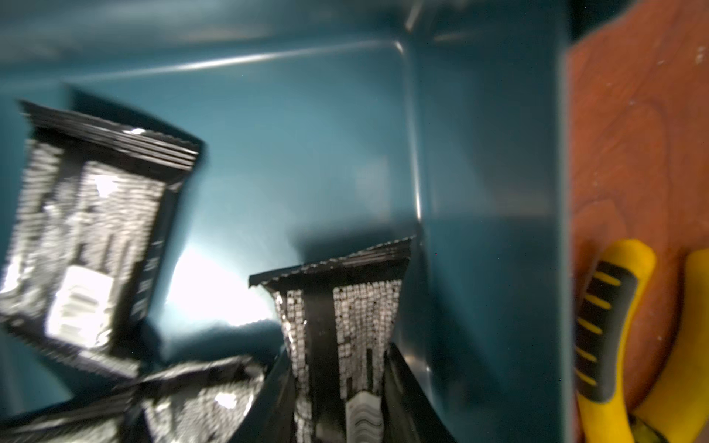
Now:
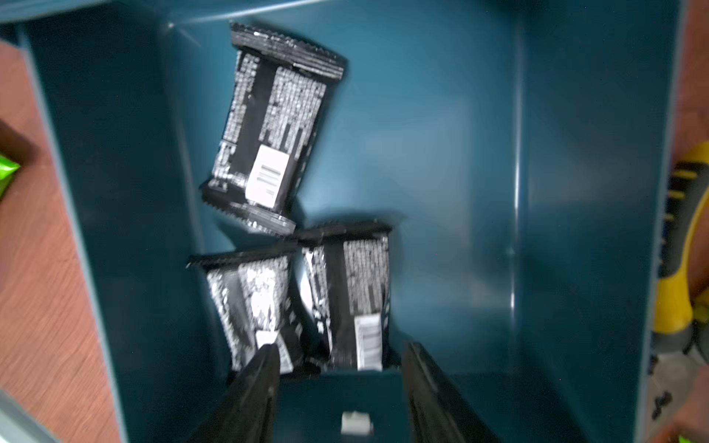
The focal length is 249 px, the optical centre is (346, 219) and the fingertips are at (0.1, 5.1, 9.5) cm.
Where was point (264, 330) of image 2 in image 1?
out of view
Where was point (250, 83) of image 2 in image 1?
[49, 183]
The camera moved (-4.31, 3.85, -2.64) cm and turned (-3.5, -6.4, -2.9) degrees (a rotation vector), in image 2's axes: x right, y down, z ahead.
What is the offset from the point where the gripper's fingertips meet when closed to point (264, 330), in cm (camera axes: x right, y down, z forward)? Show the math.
Same point in image 1: out of view, so can't triangulate
Estimated depth ≈ 12.2 cm
Right of the camera ≈ -4.0 cm
Down from the camera ≈ 5.1 cm
From the fingertips = (right, down, depth) − fingertips = (-4.0, 5.1, 12.2) − (0.1, 5.1, 9.5) = (-4.1, 0.0, 2.7) cm
Between the fingers? no
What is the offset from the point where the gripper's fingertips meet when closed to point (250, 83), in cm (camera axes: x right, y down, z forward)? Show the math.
Same point in image 1: (49, 183)
Lens distortion: small
Corrected for the turn = (49, 183) rotated by (3.5, 6.4, 2.9) degrees = (108, 159)
Shift in x = 108 − 250 = -142 px
Pixels from centre = 108 − 346 = -238 px
Depth = (focal length × move right − pixels from centre × move ahead) / shift = (249 × (-4.31) − (-238) × (-2.64)) / (-142) = (-1073.19 − 628.32) / (-142) = -1701.51 / (-142) = 12.0 cm
Right of the camera ≈ -4.6 cm
Down from the camera ≈ -6.1 cm
From the fingertips = (right, down, depth) − fingertips = (-4.6, -6.1, 12.0) − (0.1, 5.1, 9.5) = (-4.7, -11.2, 2.5) cm
Between the fingers? no
